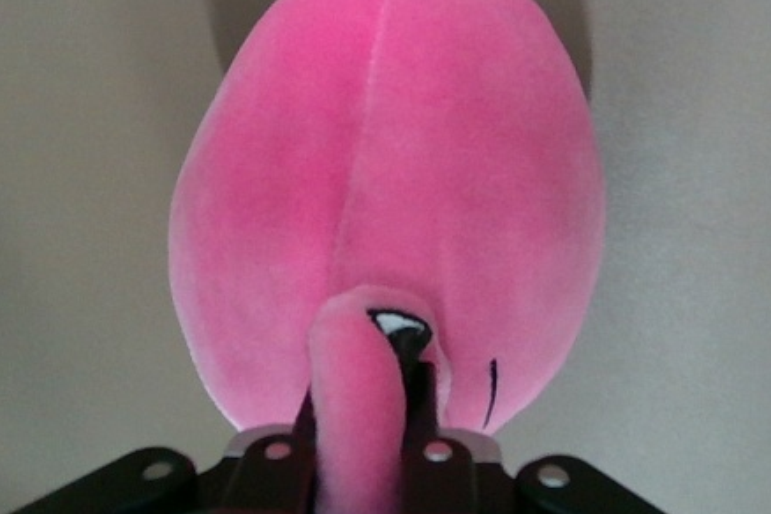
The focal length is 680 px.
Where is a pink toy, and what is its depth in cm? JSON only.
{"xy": [395, 157], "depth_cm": 16.5}
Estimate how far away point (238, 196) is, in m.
0.173
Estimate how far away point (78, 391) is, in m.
0.432
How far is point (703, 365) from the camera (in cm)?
30.2
